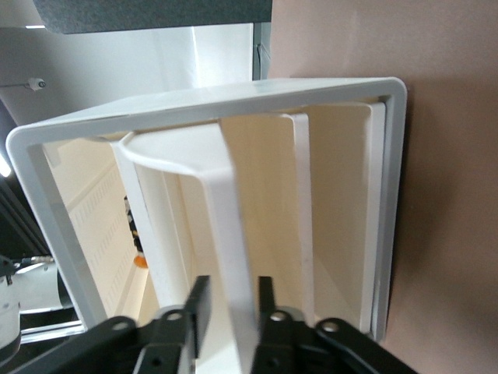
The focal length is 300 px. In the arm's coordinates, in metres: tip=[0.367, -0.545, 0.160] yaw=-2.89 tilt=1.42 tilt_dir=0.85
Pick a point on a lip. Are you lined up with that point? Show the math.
Lip: at (226, 217)
Where the gripper would land if lowered straight down: (490, 254)
Error right in the picture ≈ -0.008 m
Error up in the picture ≈ 0.058 m
Picture right, in the arm's axes = (cos(yaw), sin(yaw)) = (cos(-2.89), sin(-2.89)) = (-0.969, -0.249)
Picture up, in the arm's axes = (-sin(yaw), cos(yaw)) = (0.249, -0.969)
Move = error right × picture right + error up × picture up = -0.008 × (-0.969, -0.249) + 0.058 × (0.249, -0.969) = (0.022, -0.054) m
Target = tip + move = (0.367, -0.545) + (0.022, -0.054) = (0.389, -0.599) m
Length of the move = √(0.022² + (-0.054)²) = 0.058 m
Lined up (within 0.02 m)? 0.058 ≥ 0.02, so no
